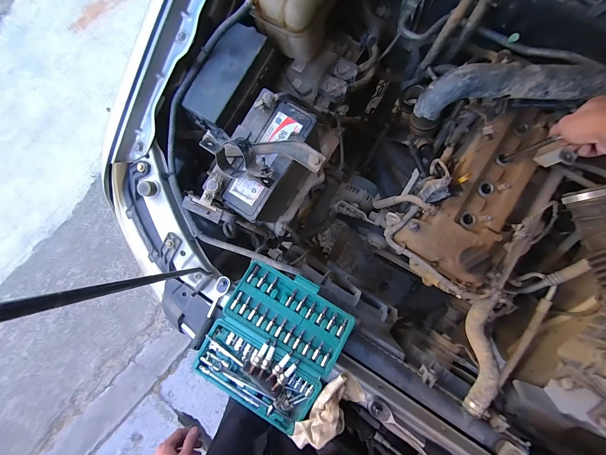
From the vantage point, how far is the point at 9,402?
161.8 centimetres

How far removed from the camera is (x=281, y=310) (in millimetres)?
514

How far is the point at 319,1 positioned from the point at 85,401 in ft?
7.398

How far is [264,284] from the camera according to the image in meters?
0.527

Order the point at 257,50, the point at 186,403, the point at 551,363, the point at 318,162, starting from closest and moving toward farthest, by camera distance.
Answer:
1. the point at 318,162
2. the point at 257,50
3. the point at 551,363
4. the point at 186,403

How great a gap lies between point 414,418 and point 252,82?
29.31 inches

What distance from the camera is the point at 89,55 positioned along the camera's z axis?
5.479 ft

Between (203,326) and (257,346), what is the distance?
11.7 cm

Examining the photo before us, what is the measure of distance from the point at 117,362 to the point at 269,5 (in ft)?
6.378

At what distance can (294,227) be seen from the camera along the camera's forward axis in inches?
41.31

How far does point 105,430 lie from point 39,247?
47.96 inches

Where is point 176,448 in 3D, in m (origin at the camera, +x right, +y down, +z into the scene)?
(-0.254, 0.444, 0.526)

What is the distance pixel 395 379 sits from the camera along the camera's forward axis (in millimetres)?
520

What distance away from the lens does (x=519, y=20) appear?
1.865 feet

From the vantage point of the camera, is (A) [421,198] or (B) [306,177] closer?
(A) [421,198]

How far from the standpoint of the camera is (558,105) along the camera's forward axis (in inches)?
20.21

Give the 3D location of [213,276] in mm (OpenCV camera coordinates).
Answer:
(-184, 101, 538)

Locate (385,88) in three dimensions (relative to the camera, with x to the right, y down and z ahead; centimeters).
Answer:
(33.3, -55.7, 105.1)

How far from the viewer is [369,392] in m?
0.497

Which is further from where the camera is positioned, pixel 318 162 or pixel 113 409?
pixel 113 409

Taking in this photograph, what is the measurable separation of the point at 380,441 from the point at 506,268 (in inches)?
18.14

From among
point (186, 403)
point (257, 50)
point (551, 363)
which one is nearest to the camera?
point (257, 50)
